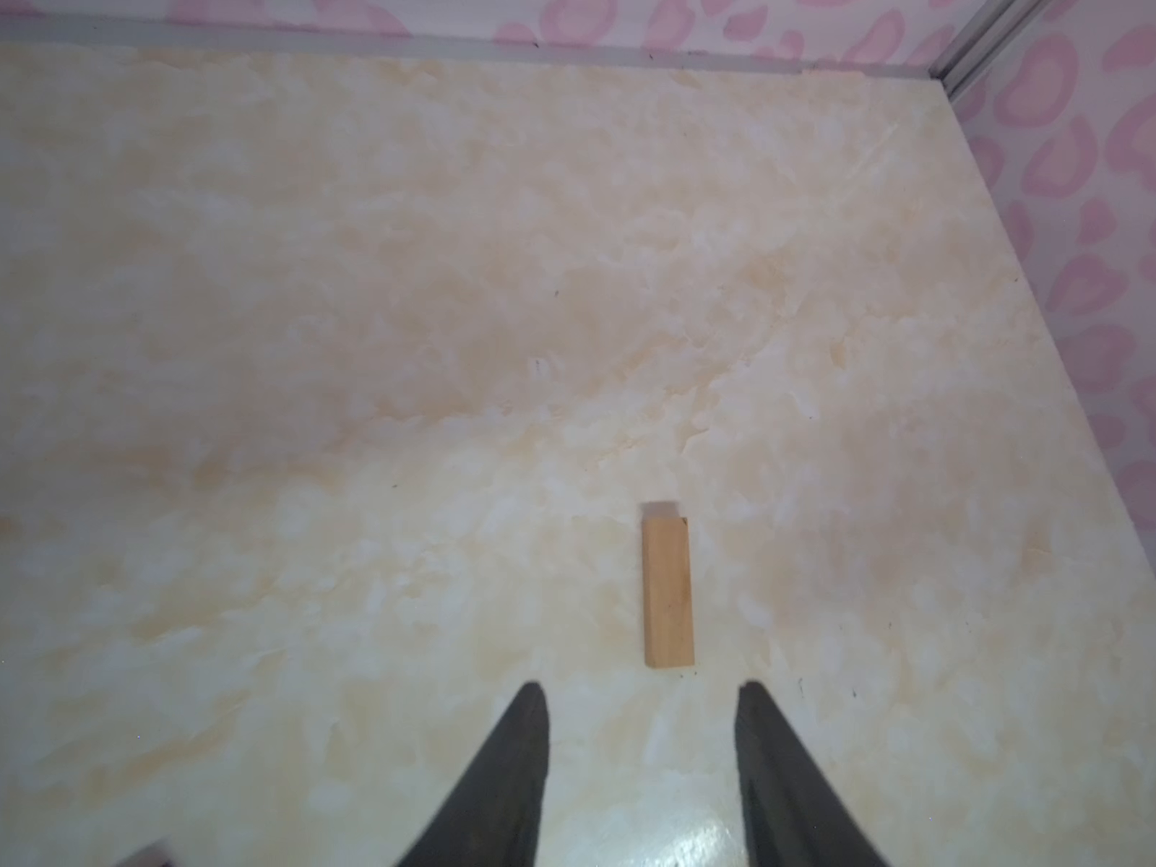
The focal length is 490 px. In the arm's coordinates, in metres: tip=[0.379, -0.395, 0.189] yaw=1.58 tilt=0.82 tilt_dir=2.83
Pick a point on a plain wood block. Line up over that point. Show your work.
Plain wood block: pixel (669, 593)
Where the gripper would land: (536, 633)
Gap right in the picture ≈ 0.070 m
Gap up in the picture ≈ 0.018 m
Picture right, in the arm's axes = (cos(yaw), sin(yaw)) = (cos(1.58), sin(1.58)) = (-0.009, 1.000)
Picture up, in the arm's axes = (-sin(yaw), cos(yaw)) = (-1.000, -0.009)
Move = gap right · picture right + gap up · picture up = 0.070 · (-0.009, 1.000) + 0.018 · (-1.000, -0.009) = (-0.019, 0.070) m
Target = tip + move = (0.379, -0.395) + (-0.019, 0.070) = (0.360, -0.325) m
Distance to move = √((-0.019)² + 0.070²) = 0.073 m
Already lined up (within 0.02 m)? 0.073 ≥ 0.02, so no
